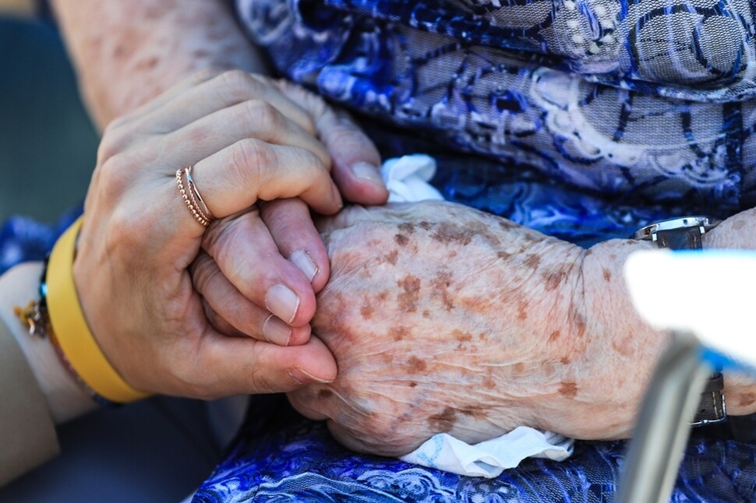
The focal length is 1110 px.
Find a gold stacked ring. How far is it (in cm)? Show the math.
Pixel: (192, 197)
Opposite edges: (179, 169), (206, 226)
Span in the image = sqrt((206 - 179)**2 + (226 - 169)**2) = 63 px
True span ~ 1.7 cm
Distance = focal length * true span / span in the image = 1110 * 1.7 / 63 = 30.0 cm
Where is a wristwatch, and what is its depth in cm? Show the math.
Pixel: (690, 241)
Opposite edges: (675, 218), (714, 423)
Span in the image = sqrt((714 - 675)**2 + (423 - 218)**2) = 209 px
True span ~ 5.3 cm
Distance = focal length * true span / span in the image = 1110 * 5.3 / 209 = 28.1 cm
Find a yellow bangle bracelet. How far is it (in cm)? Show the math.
Pixel: (78, 325)
Opposite edges: (53, 247), (111, 400)
Span in the image = sqrt((111 - 53)**2 + (400 - 247)**2) = 164 px
True span ~ 4.9 cm
Distance = focal length * true span / span in the image = 1110 * 4.9 / 164 = 33.2 cm
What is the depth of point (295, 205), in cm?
30.7
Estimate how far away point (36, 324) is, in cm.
33.5
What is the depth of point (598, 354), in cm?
27.9
